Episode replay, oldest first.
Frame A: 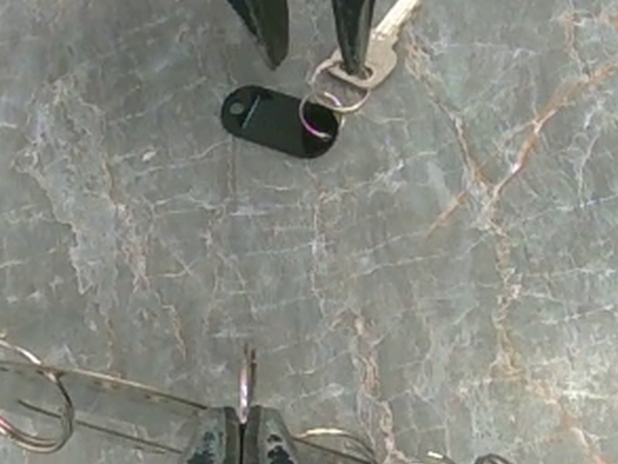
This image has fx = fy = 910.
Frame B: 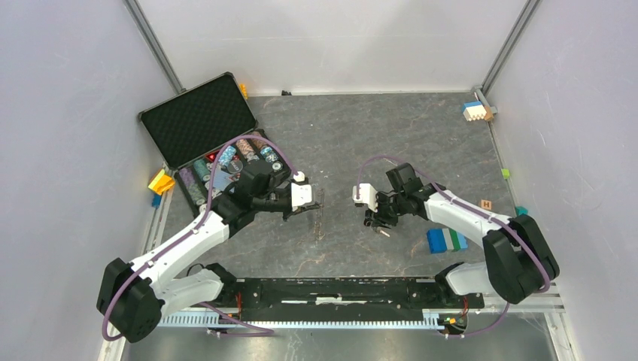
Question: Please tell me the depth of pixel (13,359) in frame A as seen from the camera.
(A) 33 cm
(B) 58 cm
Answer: (A) 33 cm

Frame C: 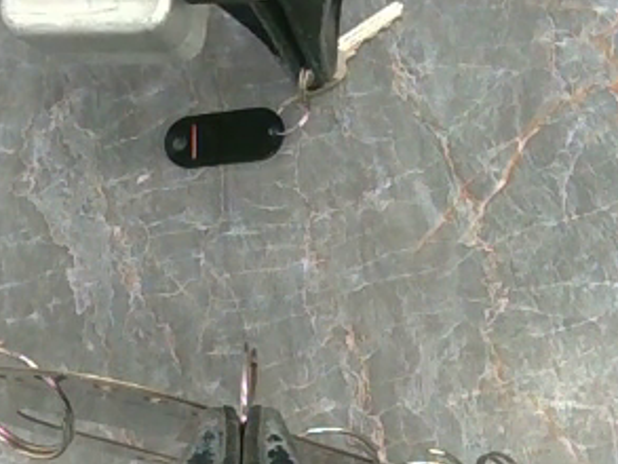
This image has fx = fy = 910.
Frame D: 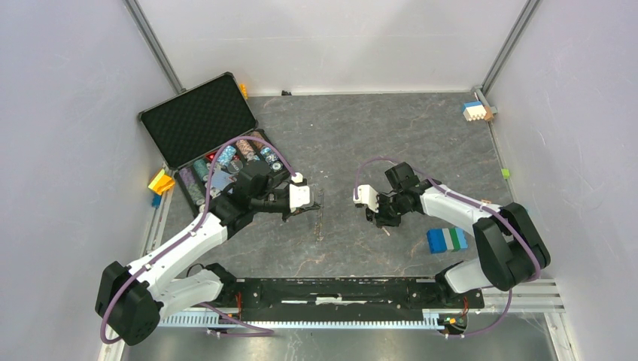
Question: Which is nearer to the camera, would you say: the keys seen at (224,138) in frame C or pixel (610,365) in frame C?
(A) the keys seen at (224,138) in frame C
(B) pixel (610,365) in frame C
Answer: (B) pixel (610,365) in frame C

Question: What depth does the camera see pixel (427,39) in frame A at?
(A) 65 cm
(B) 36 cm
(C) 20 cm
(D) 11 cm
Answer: (B) 36 cm

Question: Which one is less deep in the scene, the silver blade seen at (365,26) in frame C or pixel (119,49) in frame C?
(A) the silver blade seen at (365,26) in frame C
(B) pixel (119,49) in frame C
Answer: (B) pixel (119,49) in frame C

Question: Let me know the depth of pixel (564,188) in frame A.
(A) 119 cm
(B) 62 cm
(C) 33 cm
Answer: (C) 33 cm

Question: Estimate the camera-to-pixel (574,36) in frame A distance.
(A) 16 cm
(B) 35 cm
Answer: (B) 35 cm

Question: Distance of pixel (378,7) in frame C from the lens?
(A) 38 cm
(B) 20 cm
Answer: (A) 38 cm

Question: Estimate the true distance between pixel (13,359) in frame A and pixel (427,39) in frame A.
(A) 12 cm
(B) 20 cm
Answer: (B) 20 cm

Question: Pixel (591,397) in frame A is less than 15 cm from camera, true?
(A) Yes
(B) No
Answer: (B) No

